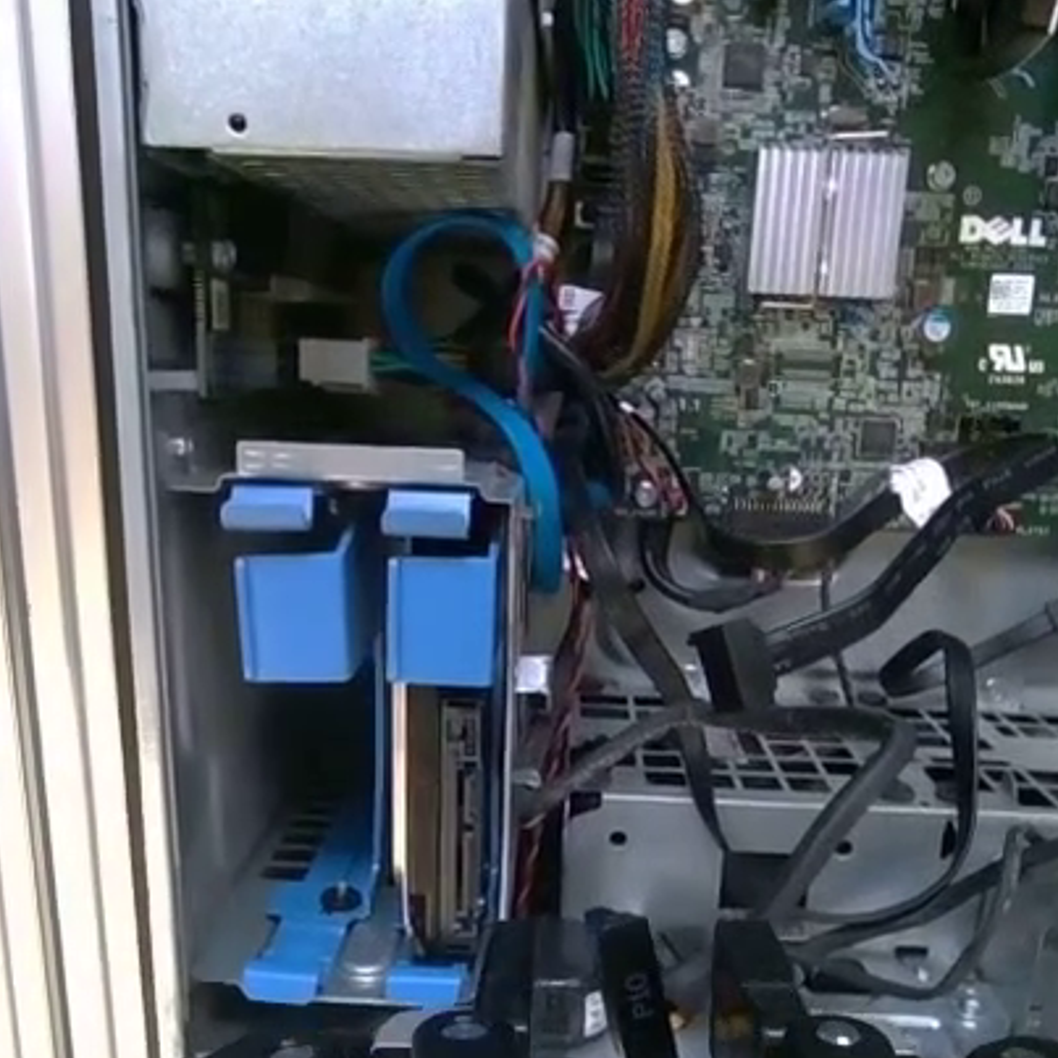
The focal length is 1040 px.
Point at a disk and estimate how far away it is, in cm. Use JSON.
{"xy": [439, 823], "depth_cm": 22.4}
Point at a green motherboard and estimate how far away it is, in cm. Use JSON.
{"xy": [880, 339], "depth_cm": 31.7}
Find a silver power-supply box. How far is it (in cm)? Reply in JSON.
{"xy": [316, 59], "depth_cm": 17.2}
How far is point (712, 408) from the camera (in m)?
0.324
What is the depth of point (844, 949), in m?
0.272
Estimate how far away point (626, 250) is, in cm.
24.5
